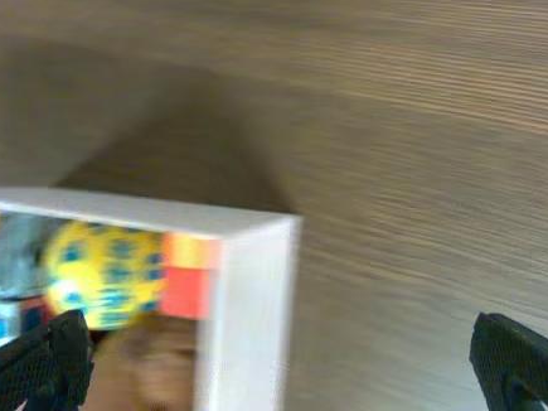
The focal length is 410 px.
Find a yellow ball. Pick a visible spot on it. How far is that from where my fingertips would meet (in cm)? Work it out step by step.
Where the fingertips would meet: at (285, 332), depth ≈ 9.5 cm
Yellow ball: at (103, 265), depth ≈ 19.1 cm
Ahead = object depth − fingertip depth = 19.1 − 9.5 = 9.6 cm
Right of the fingertips ≈ -8.5 cm
Down from the fingertips ≈ 0.4 cm
Straight-line distance = √(ahead² + right² + down²) = √(9.6² + (-8.5)² + 0.4²) = 12.8 cm
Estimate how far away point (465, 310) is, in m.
0.215
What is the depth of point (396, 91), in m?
0.226
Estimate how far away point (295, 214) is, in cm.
24.1
